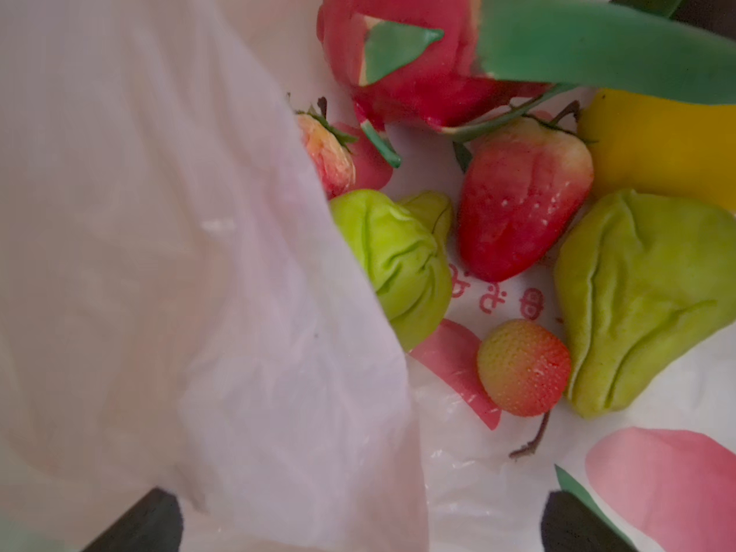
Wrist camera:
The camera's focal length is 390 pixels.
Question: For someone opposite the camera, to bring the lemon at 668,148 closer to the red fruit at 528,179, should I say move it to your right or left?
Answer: Right

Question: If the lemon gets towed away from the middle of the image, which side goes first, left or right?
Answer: Right

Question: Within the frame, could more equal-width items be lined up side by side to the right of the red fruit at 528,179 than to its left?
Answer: No

